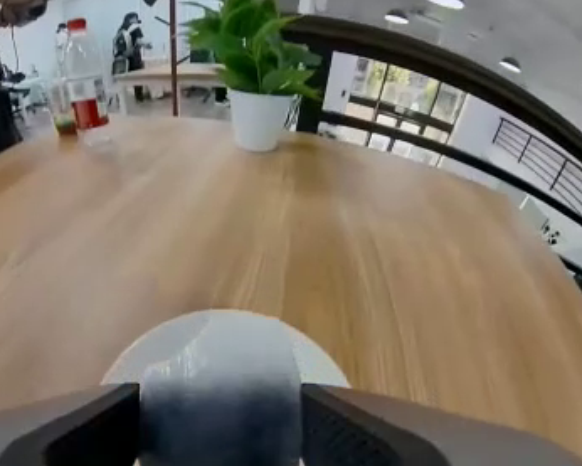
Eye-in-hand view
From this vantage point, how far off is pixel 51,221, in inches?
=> Roughly 7.9 in.
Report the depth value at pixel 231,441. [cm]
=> Roughly 7.1 cm.
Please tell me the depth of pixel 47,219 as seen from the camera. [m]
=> Roughly 0.203 m.
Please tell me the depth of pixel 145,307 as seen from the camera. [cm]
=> Roughly 16.1 cm.
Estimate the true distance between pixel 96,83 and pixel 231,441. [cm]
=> Roughly 49.8 cm.
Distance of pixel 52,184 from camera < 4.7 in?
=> Nope.
